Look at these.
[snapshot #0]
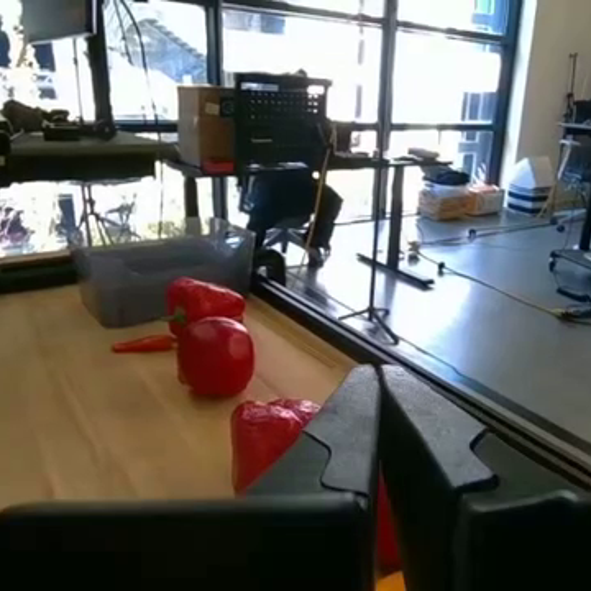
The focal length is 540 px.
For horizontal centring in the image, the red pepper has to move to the right.
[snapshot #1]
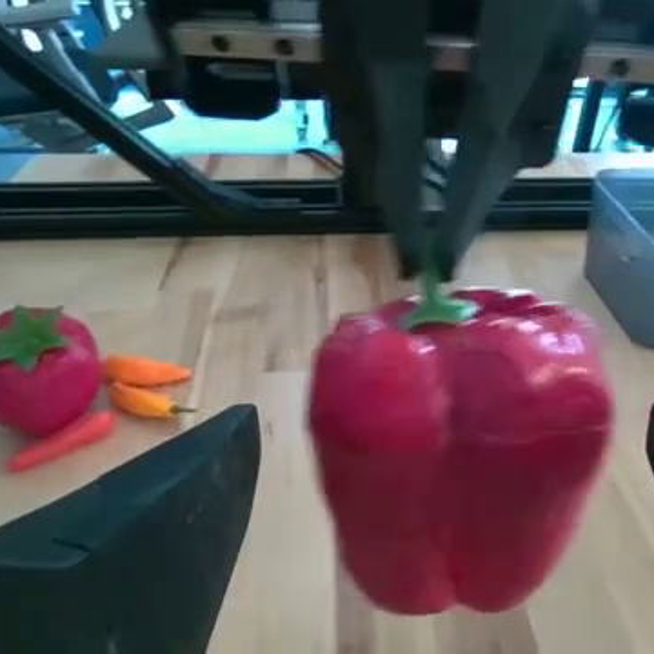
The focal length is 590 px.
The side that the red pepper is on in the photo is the right.
